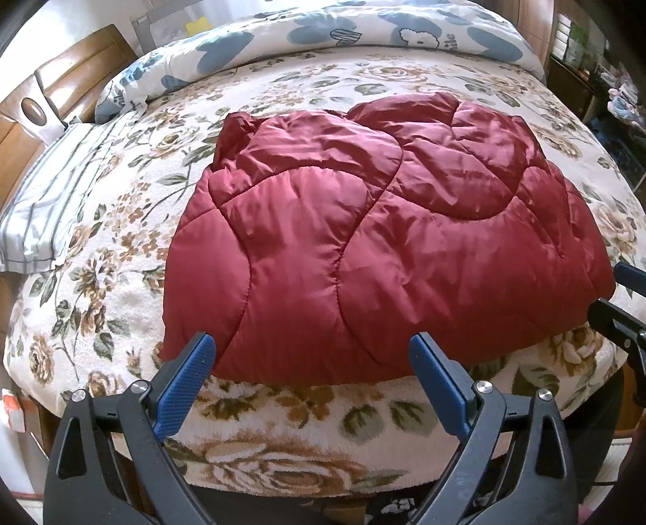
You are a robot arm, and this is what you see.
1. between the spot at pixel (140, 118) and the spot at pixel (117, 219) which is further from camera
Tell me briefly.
Probably the spot at pixel (140, 118).
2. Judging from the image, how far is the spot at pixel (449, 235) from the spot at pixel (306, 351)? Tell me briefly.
12.5 cm or so.
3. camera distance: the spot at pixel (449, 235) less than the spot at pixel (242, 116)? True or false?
true
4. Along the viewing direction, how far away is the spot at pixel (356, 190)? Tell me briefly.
The spot at pixel (356, 190) sits about 18.6 cm away.
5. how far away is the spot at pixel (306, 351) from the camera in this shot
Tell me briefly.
It's about 15.3 cm away.
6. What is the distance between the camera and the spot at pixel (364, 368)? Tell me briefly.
15.4 cm.
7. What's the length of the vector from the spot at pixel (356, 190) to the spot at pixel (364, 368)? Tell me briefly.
It's about 13.1 cm.
